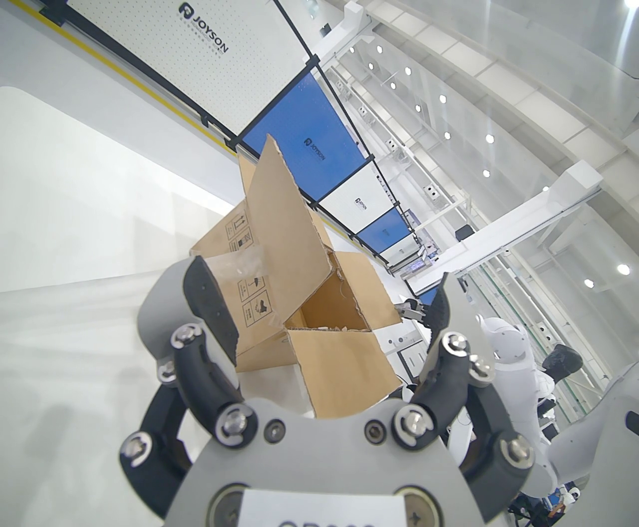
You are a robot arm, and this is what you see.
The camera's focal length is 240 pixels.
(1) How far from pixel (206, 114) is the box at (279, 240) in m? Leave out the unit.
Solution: 2.46
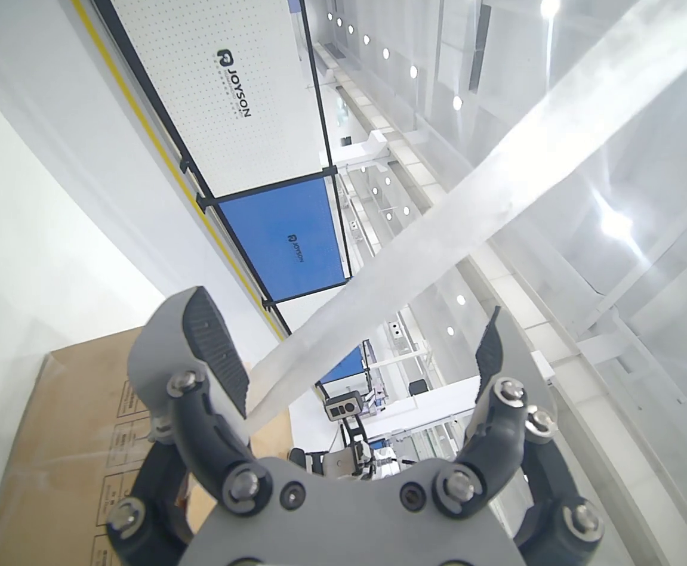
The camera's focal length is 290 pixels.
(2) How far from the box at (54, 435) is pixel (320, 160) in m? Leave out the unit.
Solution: 2.43
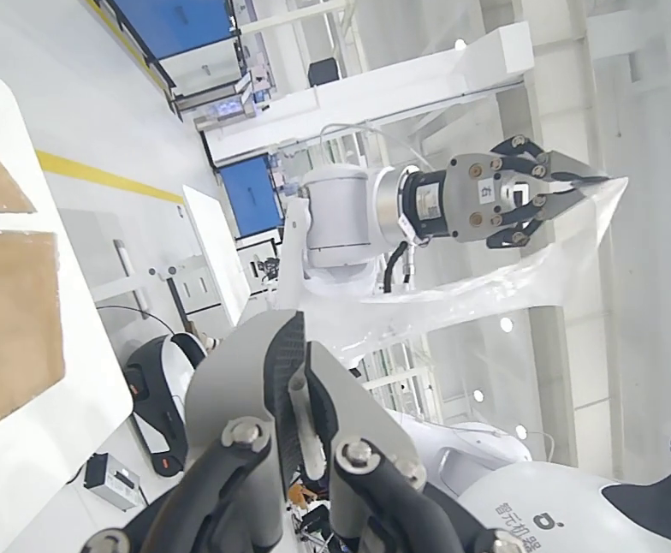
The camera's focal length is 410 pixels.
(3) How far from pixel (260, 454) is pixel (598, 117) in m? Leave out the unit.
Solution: 6.74
